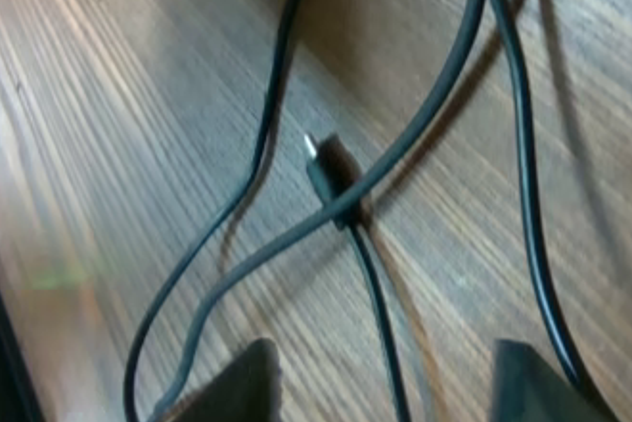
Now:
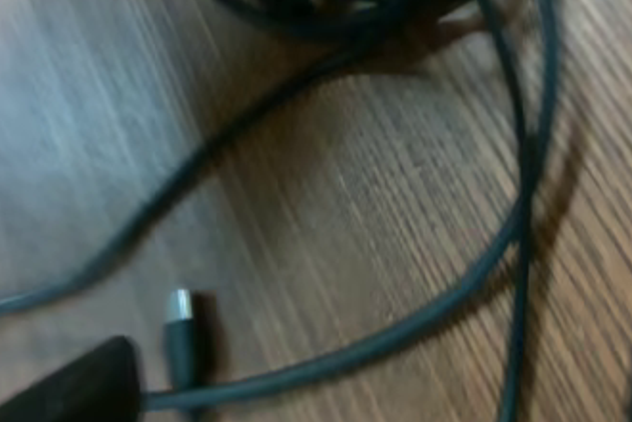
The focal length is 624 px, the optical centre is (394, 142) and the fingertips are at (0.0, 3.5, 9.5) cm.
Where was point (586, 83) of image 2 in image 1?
out of view
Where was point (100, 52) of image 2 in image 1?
[205, 8]
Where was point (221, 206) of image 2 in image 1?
[311, 62]
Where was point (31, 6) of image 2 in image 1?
[160, 6]
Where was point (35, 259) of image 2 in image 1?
[231, 176]
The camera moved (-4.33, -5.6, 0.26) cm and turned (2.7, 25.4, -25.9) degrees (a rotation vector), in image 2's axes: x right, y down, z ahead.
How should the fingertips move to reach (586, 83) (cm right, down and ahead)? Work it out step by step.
Same point in image 1: out of view, so can't triangulate
Depth ≈ 13.8 cm
Right of the camera = (x − centre x) × depth ÷ focal length = (586 − 394) × 13.8 ÷ 624 = 4.2 cm
Down from the camera = (y − centre y) × depth ÷ focal length = (83 − 142) × 13.8 ÷ 624 = -1.3 cm
From the fingertips = (right, down, depth) − fingertips = (4.2, -1.3, 13.8) − (0.0, 3.5, 9.5) = (4.2, -4.8, 4.3) cm
Would closing now pinch that exact spot? no
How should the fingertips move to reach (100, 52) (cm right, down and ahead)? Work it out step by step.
Same point in image 1: (205, 8)
Lens distortion: small
Corrected for the turn = (205, 8) rotated by (-2.7, -25.4, 25.9) degrees = (-52, -148)
Shift in y = -148 − 52 = -200 px
Pixels from centre = -148 − 142 = -290 px
Depth = (focal length × move down − pixels from centre × move ahead) ÷ shift = (624 × (-5.6) − (-290) × 0.26) ÷ (-200) = (-3494.4 − (-75.4)) ÷ (-200) = -3419 ÷ (-200) = 17.1 cm
Right of the camera = (x − centre x) × depth ÷ focal length = (100 − 394) × 17.1 ÷ 624 = -8.1 cm
Down from the camera = (y − centre y) × depth ÷ focal length = (52 − 142) × 17.1 ÷ 624 = -2.5 cm
From the fingertips = (right, down, depth) − fingertips = (-8.1, -2.5, 17.1) − (0.0, 3.5, 9.5) = (-8.1, -6.0, 7.6) cm
Would closing now pinch that exact spot? no
